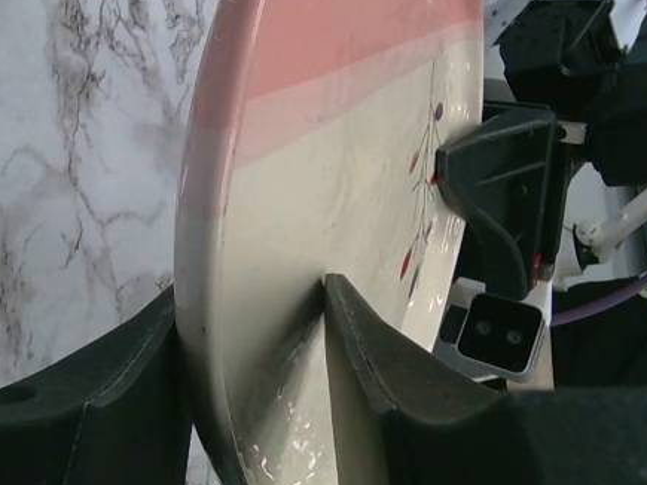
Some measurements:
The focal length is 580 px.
Tell me if pixel (75, 92) is beyond 60 centimeters from the camera. Return a boolean.
False
Which has the larger distance to the camera, pixel (375, 479) or pixel (455, 182)?
Pixel (455, 182).
Depth estimate for pixel (240, 87), please. Measure in cm.
Around 9.5 centimeters.
I'd like the distance from the camera to pixel (195, 420). Measure in cm.
Around 11.3 centimeters.
Which of pixel (37, 104) or pixel (405, 159) is the shorter distance from the camera?
Pixel (405, 159).
Please compute the straight-line distance between pixel (240, 87) and pixel (455, 182). Measure in cm.
Around 16.5 centimeters.
I want to know how far pixel (375, 479) is from pixel (75, 92). Measure in cm.
Around 33.5 centimeters.
